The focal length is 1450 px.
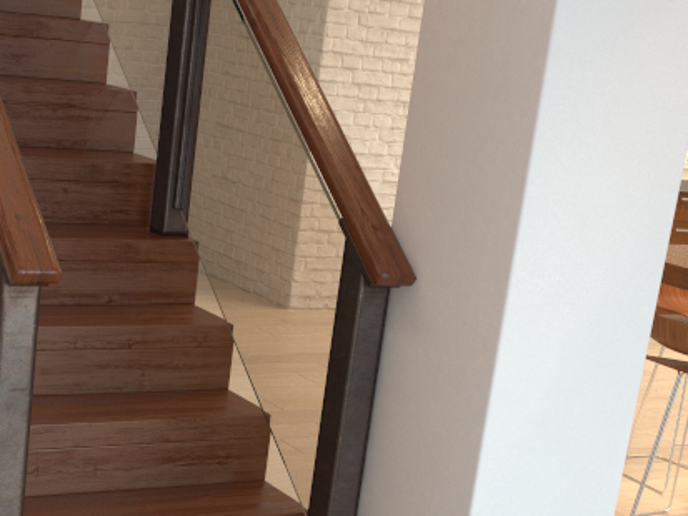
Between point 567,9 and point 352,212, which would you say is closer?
point 567,9

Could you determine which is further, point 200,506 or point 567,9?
point 200,506

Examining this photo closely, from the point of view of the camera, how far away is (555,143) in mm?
3147

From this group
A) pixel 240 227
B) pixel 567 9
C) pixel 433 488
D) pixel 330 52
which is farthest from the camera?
pixel 330 52

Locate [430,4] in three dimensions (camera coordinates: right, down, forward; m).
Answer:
(0.19, -0.57, 3.41)

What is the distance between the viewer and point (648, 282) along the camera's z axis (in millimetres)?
3390

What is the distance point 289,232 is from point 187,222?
554 mm

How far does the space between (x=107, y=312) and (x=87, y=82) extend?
1043mm

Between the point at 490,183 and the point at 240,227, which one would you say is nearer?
the point at 490,183

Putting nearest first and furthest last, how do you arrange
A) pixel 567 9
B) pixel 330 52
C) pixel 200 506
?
pixel 567 9 → pixel 200 506 → pixel 330 52

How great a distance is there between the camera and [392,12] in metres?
8.06

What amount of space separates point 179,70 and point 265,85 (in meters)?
0.42

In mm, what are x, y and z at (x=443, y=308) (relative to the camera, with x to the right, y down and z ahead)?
(224, 118, 3340)

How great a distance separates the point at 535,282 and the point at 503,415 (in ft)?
0.98

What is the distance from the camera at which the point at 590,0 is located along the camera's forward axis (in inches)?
123

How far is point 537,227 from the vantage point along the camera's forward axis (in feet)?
10.4

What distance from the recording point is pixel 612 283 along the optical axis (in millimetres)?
3328

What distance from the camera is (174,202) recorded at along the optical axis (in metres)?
4.26

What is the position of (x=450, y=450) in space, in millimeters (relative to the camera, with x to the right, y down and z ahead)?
(241, 437, 3305)

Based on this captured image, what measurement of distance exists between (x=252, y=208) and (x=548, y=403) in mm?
1050

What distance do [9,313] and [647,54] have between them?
1459 mm

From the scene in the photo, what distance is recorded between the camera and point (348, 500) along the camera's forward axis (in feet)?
11.7

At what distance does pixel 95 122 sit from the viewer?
4556mm
